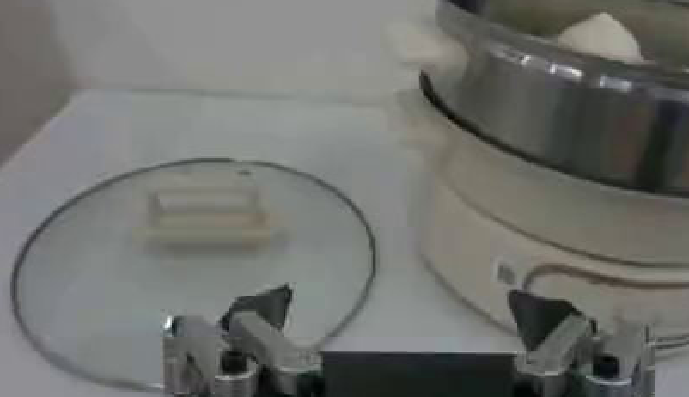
From this vantage point, how far off is the cover at (195, 253)? -> around 49.0 cm
At which pixel can you see the steamer, and how far away, in cm? -> (638, 100), 28.6 cm
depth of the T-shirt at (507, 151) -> I don't see any T-shirt in this image.
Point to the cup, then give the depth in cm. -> No cup in view, so I can't say.
